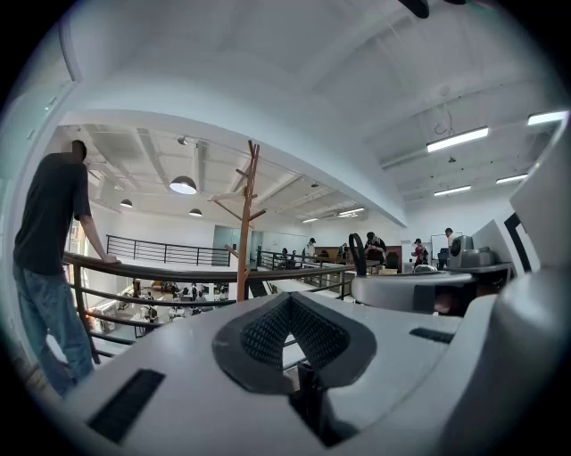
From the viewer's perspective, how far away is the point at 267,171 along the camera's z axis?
14.063 feet

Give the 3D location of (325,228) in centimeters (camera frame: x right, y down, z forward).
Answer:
(198.8, 5.4, 688.6)

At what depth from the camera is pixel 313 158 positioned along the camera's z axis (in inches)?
61.23

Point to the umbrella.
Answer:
(308, 397)

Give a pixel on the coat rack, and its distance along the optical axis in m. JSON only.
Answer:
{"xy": [244, 232], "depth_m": 0.592}

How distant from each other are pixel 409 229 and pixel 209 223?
345.14 inches

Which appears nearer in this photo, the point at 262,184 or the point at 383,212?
the point at 383,212

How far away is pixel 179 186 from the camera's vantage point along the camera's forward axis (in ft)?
6.950

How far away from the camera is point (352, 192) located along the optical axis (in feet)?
7.022

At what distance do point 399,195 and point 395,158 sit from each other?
1.876 metres

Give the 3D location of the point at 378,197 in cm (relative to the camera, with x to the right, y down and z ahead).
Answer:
(206.9, -68.5, 266.9)

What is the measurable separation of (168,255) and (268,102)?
664.7 centimetres

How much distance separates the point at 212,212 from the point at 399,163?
7161mm

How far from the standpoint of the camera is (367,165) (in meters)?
2.611

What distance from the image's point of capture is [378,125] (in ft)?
6.598

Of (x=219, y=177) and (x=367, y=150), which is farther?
(x=219, y=177)

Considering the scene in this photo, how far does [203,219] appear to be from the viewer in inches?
222.52

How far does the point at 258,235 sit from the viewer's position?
7151 millimetres
